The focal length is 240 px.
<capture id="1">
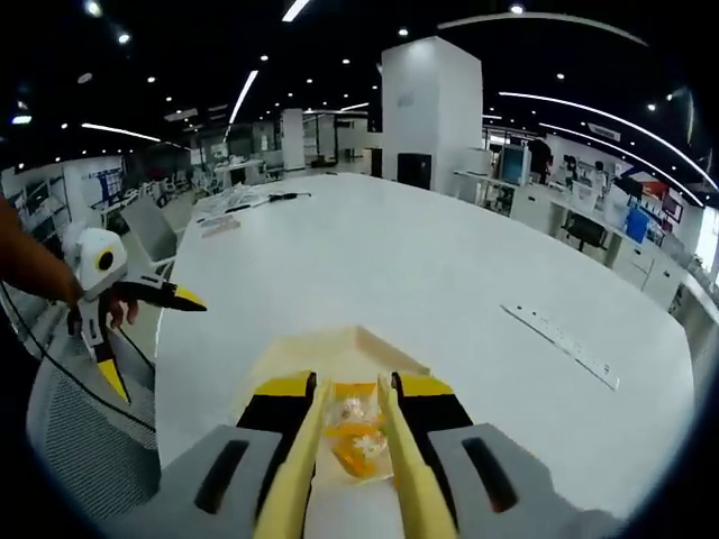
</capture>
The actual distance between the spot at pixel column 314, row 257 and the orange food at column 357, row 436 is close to 42 cm.
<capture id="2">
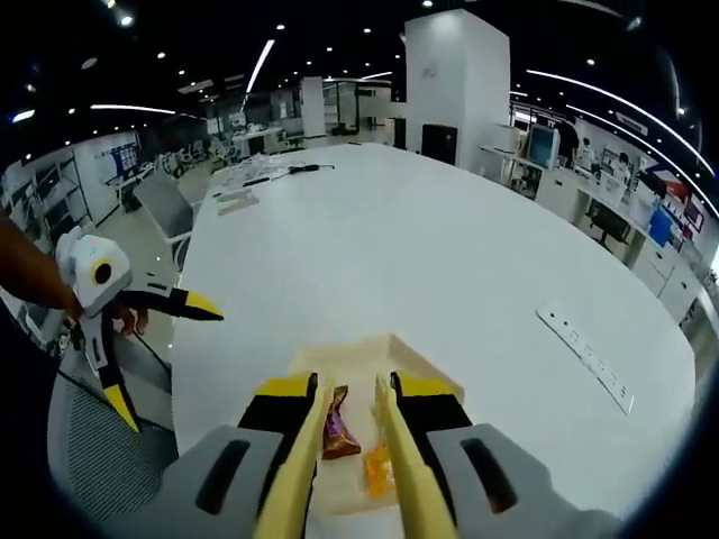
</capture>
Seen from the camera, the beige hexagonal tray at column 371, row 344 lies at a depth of 28 cm.
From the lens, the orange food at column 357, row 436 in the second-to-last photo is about 19 cm away.
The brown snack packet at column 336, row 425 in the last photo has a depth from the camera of 20 cm.
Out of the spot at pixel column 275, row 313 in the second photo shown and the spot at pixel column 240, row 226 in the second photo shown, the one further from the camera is the spot at pixel column 240, row 226 in the second photo shown.
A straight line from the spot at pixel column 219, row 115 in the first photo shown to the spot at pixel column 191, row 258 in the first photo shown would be 702 cm long.
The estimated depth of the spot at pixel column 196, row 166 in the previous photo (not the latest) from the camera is 520 cm.
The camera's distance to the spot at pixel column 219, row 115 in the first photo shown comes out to 485 cm.
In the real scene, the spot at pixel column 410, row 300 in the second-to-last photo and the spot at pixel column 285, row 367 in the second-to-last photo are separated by 24 cm, point to point.
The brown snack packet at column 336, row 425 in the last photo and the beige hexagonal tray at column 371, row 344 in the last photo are 11 cm apart.
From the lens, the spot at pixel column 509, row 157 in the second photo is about 177 cm away.
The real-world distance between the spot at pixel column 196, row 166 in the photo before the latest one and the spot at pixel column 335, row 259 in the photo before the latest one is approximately 714 cm.
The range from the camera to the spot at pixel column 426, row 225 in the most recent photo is 57 cm.
